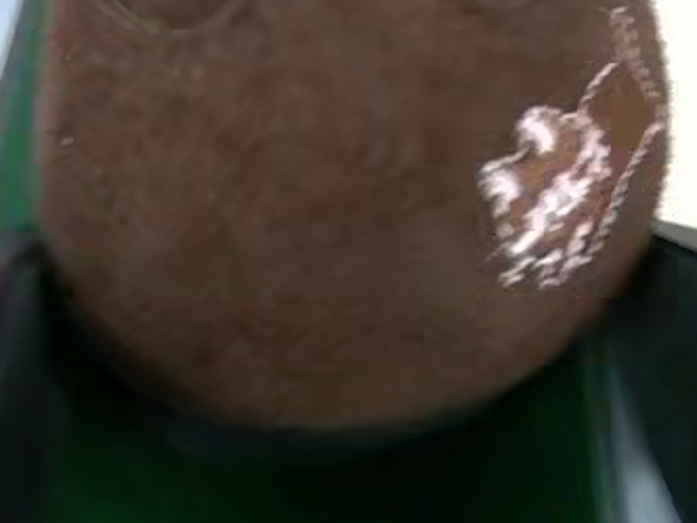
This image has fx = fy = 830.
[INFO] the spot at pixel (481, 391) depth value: 82 mm
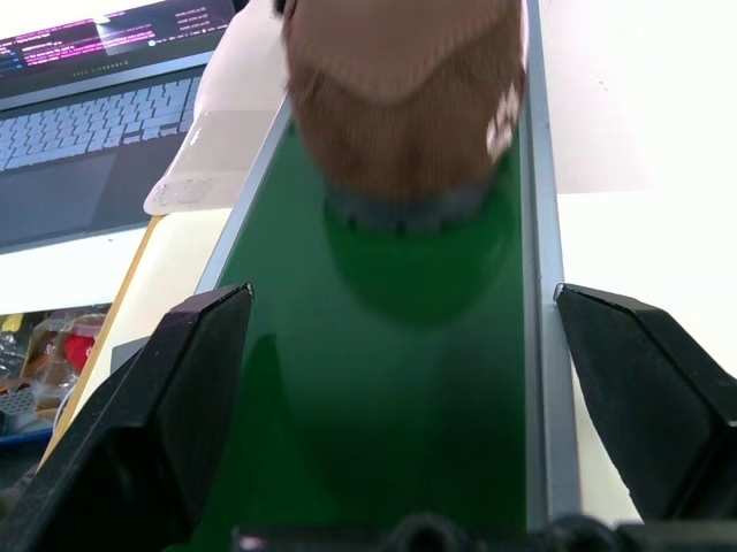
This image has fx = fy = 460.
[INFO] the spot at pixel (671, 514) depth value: 66 mm
